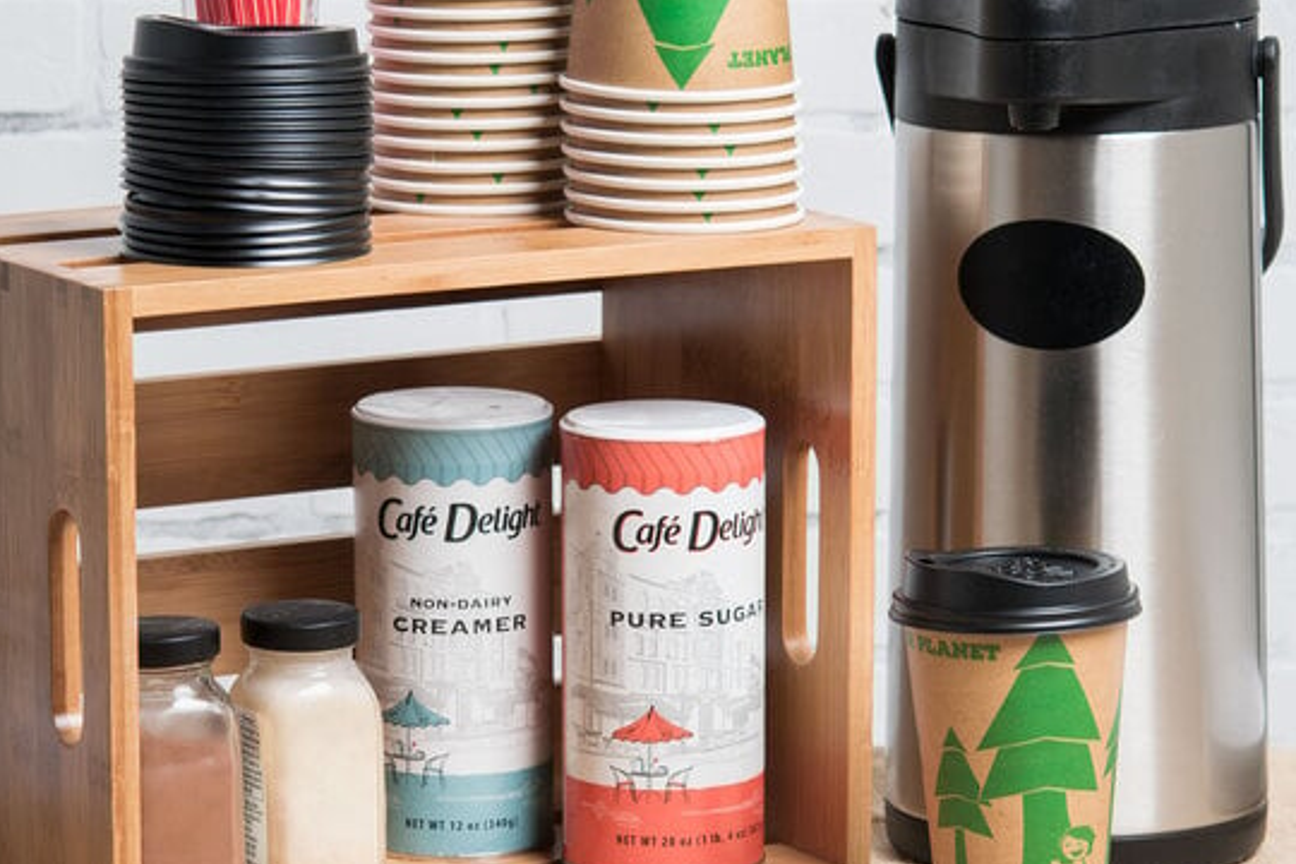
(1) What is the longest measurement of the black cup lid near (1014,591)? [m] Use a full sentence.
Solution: The true length of the black cup lid near (1014,591), not its pixel size, is 0.09 m.
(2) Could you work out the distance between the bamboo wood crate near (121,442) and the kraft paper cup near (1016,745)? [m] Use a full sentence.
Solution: From the bamboo wood crate near (121,442) to the kraft paper cup near (1016,745) it is 0.35 m.
